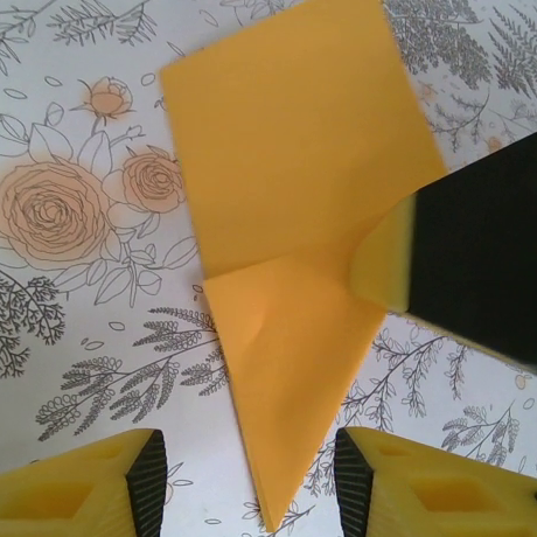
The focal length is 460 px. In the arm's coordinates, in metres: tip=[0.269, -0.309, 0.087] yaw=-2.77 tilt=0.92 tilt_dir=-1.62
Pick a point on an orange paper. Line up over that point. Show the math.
Orange paper: pixel (301, 133)
Going straight down, the gripper lands at: (151, 449)
Offset right in the picture ≈ 0.047 m
Offset up in the picture ≈ 0.122 m
Picture right, in the arm's axes = (cos(yaw), sin(yaw)) = (cos(-2.77), sin(-2.77)) = (-0.932, -0.363)
Picture up, in the arm's axes = (-sin(yaw), cos(yaw)) = (0.363, -0.932)
Move = offset right × picture right + offset up × picture up = 0.047 × (-0.932, -0.363) + 0.122 × (0.363, -0.932) = (0.000, -0.131) m
Goal = tip + move = (0.269, -0.309) + (0.000, -0.131) = (0.269, -0.440) m
Distance to move = √(0.000² + (-0.131)²) = 0.131 m
Already lined up (within 0.02 m)? 0.131 ≥ 0.02, so no
